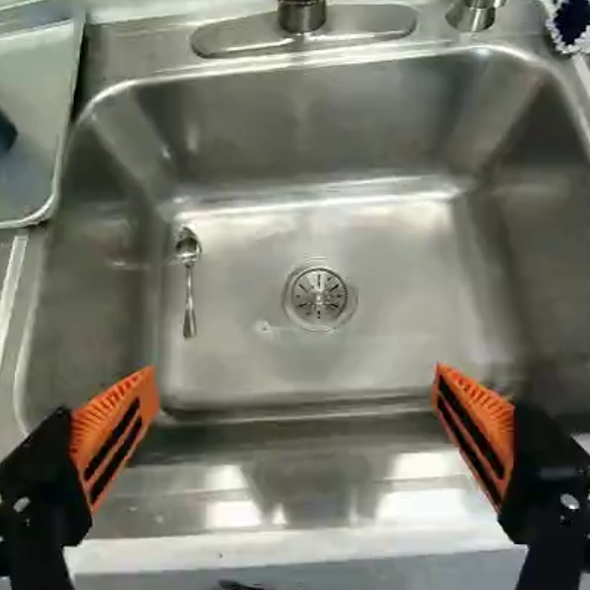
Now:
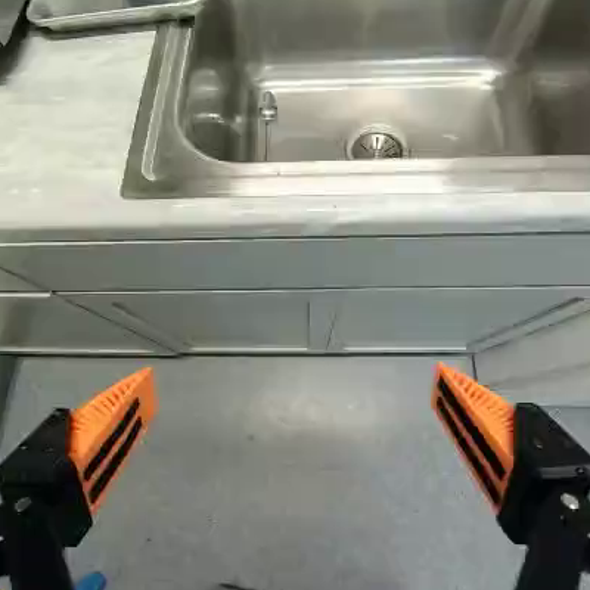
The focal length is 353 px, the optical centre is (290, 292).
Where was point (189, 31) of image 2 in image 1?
[42, 236]
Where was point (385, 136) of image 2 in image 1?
[327, 273]
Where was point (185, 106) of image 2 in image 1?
[31, 366]
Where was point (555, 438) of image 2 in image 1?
on the gripper
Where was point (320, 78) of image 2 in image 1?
[248, 205]
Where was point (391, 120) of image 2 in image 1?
[332, 251]
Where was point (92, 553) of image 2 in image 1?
out of view
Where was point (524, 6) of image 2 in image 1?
[480, 125]
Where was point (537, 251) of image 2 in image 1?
hidden
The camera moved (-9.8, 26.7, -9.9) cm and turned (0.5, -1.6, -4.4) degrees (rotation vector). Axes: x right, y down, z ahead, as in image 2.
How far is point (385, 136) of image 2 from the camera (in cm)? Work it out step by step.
Same point in image 1: (327, 273)
Lens distortion: small
Without the rotation = (327, 273) rotated by (-0.5, 1.6, 4.4) degrees = (338, 279)
Parallax in y = 279 - 136 = 143 px
Pixels from centre = 279 - 292 = -13 px
Depth = (focal length * move down - pixels from centre * move ahead) / parallax = (353 * 26.7 - (-13) * (-9.9)) / 143 = (9425.1 - 128.7) / 143 = 9296.4 / 143 = 65.0 cm
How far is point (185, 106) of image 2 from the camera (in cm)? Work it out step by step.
Same point in image 1: (31, 366)
Lens distortion: small
Without the rotation = (31, 366) rotated by (-0.5, 1.6, 4.4) degrees = (41, 348)
Parallax in y = 348 - 106 = 242 px
Pixels from centre = 348 - 292 = 56 px
Depth = (focal length * move down - pixels from centre * move ahead) / parallax = (353 * 26.7 - 56 * (-9.9)) / 242 = (9425.1 - (-554.4)) / 242 = 9979.5 / 242 = 41.2 cm
